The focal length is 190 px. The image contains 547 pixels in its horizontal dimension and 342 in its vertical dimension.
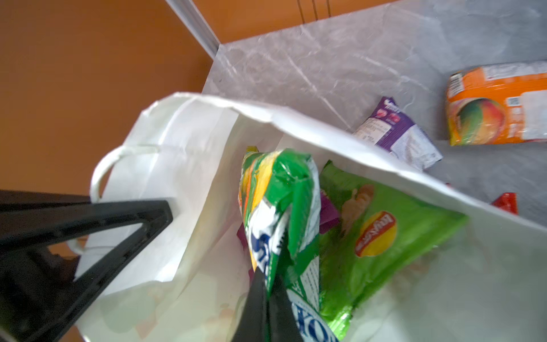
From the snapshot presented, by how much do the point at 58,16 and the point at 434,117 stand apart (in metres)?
0.732

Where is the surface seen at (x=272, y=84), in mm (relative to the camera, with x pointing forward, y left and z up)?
(510, -15, 202)

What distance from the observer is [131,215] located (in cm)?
10.7

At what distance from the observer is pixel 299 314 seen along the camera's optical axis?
7.9 centimetres

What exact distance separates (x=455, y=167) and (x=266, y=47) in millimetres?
521

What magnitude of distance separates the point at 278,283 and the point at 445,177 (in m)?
0.342

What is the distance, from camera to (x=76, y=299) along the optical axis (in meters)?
0.094

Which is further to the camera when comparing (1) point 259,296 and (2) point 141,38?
(2) point 141,38

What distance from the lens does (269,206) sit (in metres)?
0.079

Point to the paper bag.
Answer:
(192, 124)

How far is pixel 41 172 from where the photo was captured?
38.8cm

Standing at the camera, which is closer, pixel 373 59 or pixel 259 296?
pixel 259 296

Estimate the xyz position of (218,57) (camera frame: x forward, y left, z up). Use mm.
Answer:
(667, 168, 350)

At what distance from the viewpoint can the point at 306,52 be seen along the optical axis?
495mm

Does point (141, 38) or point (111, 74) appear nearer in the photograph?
point (111, 74)

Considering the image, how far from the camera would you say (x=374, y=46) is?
0.416 meters

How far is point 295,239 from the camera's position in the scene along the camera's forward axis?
0.082m

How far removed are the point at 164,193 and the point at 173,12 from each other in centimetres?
68.4
